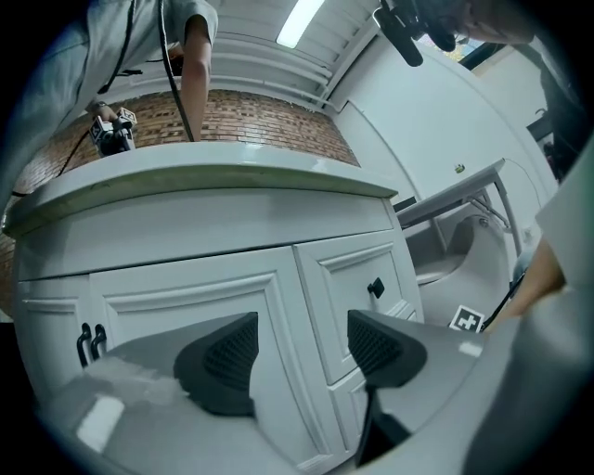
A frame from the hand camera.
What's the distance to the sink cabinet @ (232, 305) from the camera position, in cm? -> 14.3 cm
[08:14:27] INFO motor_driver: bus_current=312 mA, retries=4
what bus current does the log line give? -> 312 mA
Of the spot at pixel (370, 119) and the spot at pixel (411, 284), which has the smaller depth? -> The spot at pixel (411, 284)
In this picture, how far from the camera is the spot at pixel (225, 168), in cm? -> 15.0 cm
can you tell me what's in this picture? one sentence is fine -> a wide fisheye view from a gripper with dark ridged fingertips, facing a white cabinet with dark handles, with people standing around it and a brick wall behind.
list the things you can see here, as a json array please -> ["gripper fingers", "white cabinet", "dark handles", "countertop", "brick wall", "ceiling light", "people", "cables", "black and white marker"]
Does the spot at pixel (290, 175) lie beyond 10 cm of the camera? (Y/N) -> Y
